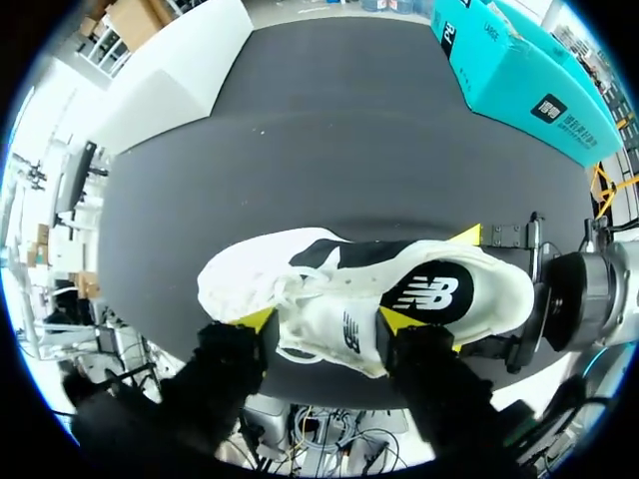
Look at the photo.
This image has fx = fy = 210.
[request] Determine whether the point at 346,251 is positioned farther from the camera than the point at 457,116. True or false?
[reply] false
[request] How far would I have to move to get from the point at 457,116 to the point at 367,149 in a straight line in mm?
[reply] 149
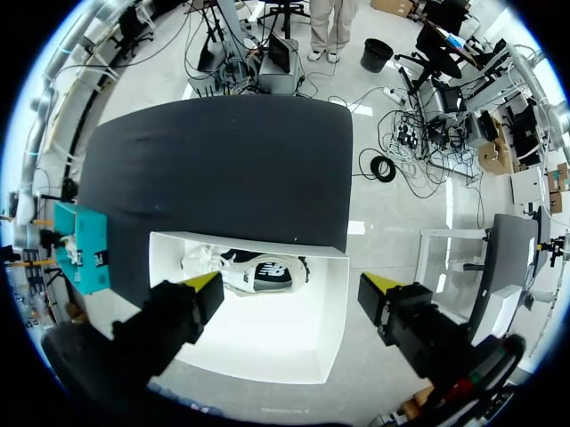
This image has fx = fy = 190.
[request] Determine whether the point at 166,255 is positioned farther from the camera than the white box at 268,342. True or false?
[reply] false
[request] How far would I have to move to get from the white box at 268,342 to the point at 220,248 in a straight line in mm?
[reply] 287
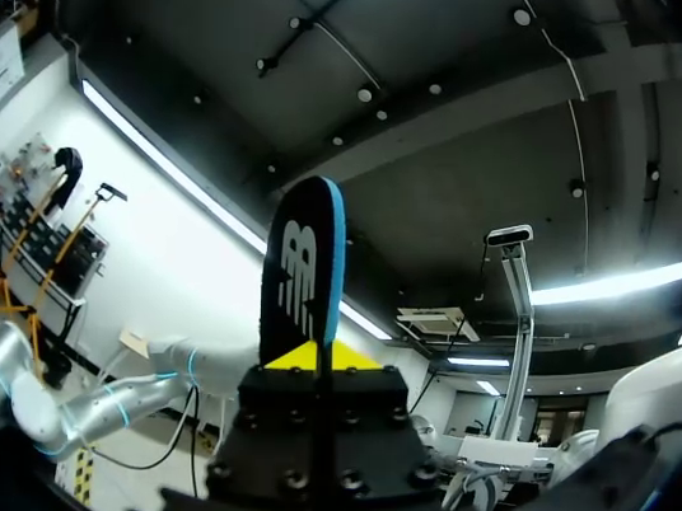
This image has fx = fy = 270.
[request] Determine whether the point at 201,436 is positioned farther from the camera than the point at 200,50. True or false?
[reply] true
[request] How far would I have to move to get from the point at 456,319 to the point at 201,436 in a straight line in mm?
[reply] 3641
